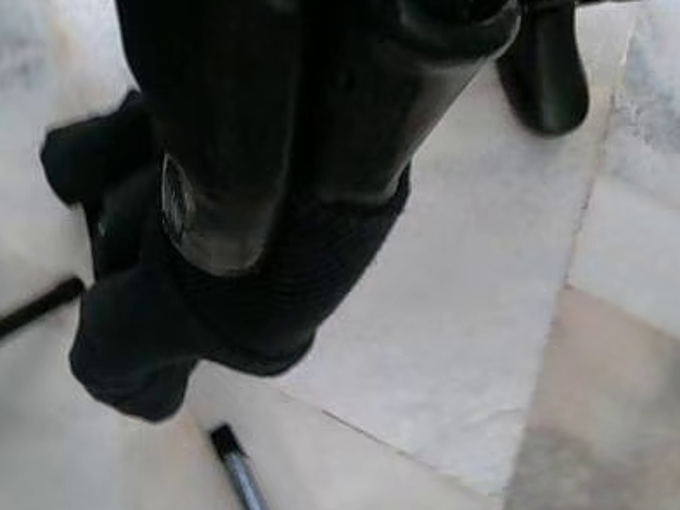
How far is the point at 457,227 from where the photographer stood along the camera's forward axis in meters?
0.678

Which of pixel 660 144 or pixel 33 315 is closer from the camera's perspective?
pixel 33 315

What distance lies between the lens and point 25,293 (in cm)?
59.5

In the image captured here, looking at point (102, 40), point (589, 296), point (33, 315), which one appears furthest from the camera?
point (589, 296)

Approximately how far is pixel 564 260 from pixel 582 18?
23.1 cm

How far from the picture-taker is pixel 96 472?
0.608 metres

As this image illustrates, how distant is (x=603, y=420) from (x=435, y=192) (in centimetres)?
28.7

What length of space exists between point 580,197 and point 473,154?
4.56 inches

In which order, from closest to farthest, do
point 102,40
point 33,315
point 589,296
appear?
point 33,315 → point 102,40 → point 589,296

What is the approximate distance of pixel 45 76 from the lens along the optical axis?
604 millimetres

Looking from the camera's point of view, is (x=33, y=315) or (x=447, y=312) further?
(x=447, y=312)

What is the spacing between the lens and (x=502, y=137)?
2.249 ft

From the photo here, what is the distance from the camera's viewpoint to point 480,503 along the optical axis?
684 mm

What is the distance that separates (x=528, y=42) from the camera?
25.49 inches

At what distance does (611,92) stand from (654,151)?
7.3 centimetres

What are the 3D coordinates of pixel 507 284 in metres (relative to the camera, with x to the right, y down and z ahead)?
(0.160, 0.029, 0.689)

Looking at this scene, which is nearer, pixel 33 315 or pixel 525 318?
pixel 33 315

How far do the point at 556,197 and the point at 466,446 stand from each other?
10.11 inches

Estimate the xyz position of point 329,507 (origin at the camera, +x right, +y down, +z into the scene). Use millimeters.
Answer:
(-10, 242, 652)

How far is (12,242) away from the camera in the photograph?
1.950 feet

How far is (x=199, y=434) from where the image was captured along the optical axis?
628 millimetres

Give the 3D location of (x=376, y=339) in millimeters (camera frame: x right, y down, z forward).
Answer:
(33, 81, 663)

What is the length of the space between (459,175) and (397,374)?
19.8cm
